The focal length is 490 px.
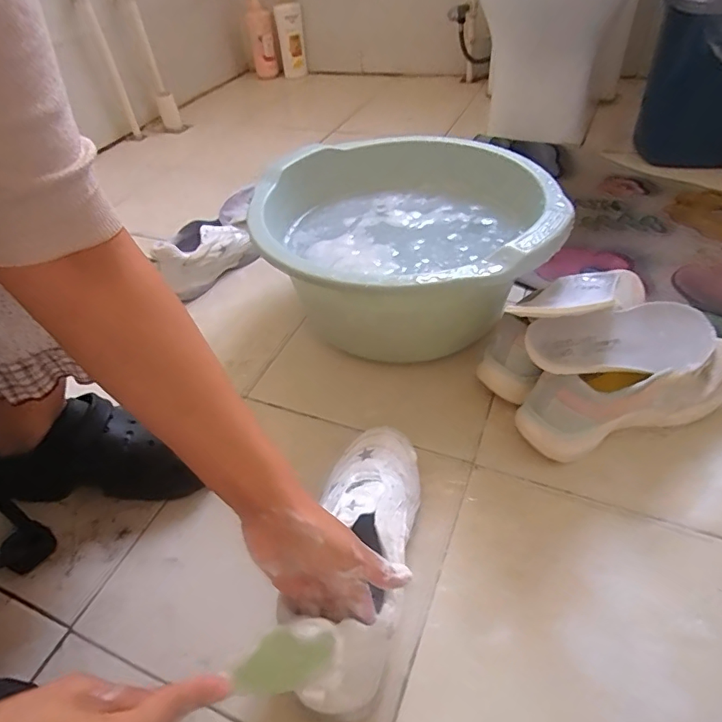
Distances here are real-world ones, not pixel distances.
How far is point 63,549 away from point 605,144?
1336 millimetres

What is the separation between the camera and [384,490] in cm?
45.7

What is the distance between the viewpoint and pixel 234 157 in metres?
1.777

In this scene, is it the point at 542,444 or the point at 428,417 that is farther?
the point at 428,417

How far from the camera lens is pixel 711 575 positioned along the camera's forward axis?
44.6 cm

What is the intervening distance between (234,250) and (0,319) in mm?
497

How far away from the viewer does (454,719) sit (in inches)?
15.11

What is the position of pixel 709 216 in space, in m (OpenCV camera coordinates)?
(0.604, -0.251, 0.847)

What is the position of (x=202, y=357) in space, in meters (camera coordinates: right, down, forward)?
(-0.107, -0.002, 0.331)

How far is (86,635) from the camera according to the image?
1.454ft

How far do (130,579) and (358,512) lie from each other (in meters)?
0.240

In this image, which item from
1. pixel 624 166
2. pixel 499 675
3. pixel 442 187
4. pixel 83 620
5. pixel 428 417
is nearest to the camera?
pixel 499 675

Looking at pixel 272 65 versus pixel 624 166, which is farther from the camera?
pixel 272 65

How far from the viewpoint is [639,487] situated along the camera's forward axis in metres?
0.507

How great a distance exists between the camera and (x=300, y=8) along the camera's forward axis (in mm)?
1627

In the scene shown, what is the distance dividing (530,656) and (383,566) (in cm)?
17.6

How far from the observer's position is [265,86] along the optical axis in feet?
5.794

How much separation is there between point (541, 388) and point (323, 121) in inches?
61.21

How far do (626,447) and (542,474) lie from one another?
10.6cm

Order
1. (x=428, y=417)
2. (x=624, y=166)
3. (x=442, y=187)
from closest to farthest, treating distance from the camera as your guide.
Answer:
(x=428, y=417)
(x=442, y=187)
(x=624, y=166)

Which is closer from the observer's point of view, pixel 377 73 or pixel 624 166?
pixel 624 166

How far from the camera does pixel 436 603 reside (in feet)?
1.444

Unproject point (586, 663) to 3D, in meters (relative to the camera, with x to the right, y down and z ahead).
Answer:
(0.188, 0.253, 0.409)
